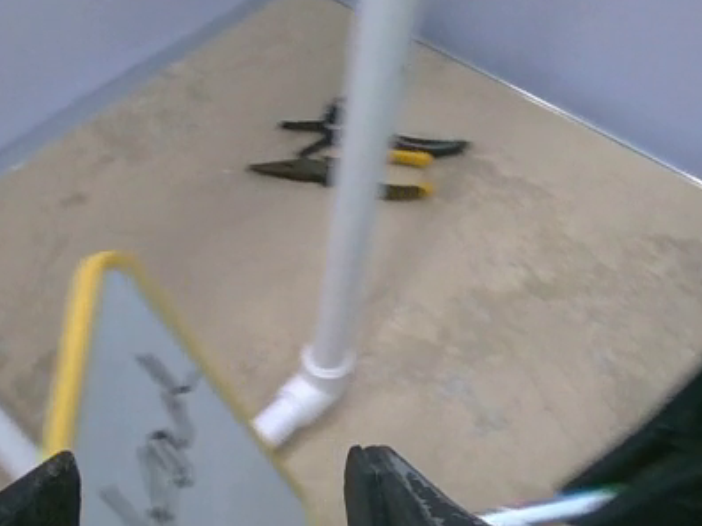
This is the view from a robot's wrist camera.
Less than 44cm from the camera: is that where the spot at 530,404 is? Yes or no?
no

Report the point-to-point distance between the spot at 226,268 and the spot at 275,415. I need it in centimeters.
around 15.7cm

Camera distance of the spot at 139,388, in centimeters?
around 26.9cm

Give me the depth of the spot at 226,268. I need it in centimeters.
around 61.6cm

